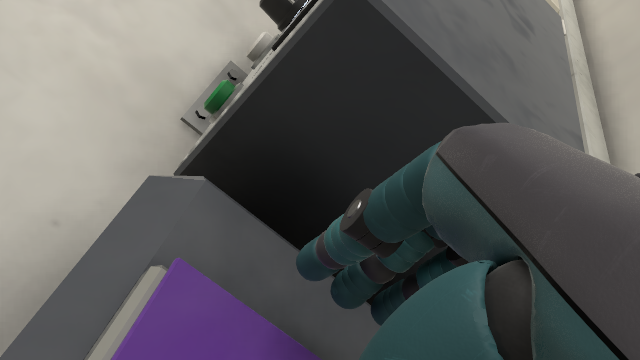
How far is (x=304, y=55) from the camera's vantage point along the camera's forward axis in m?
0.249

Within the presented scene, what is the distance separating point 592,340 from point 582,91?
0.932m

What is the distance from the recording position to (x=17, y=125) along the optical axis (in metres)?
0.310

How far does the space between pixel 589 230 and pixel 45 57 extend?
1.161 ft

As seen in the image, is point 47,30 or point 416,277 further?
point 47,30

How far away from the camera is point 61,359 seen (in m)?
0.173

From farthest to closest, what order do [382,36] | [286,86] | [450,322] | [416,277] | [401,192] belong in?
[286,86], [382,36], [416,277], [401,192], [450,322]

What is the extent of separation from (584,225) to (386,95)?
18.3cm

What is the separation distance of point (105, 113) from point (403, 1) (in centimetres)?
21.0

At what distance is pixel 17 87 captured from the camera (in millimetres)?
322

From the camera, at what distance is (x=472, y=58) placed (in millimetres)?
259

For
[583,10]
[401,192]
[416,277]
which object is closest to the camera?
[401,192]

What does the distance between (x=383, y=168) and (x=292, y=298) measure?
3.23 inches

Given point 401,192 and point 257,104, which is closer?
point 401,192

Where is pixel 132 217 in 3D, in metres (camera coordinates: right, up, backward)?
(-0.077, -0.015, -0.226)

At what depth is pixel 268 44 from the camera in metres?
0.377

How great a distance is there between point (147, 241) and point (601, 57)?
1.027 metres

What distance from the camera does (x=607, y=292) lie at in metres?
0.064

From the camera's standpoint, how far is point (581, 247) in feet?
0.233

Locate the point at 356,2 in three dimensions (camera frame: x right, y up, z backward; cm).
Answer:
(1.5, 7.4, -22.8)

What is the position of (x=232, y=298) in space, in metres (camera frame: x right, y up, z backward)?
(-0.031, -0.042, -0.197)

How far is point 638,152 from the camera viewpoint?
76.9 cm

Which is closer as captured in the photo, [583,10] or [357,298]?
[357,298]
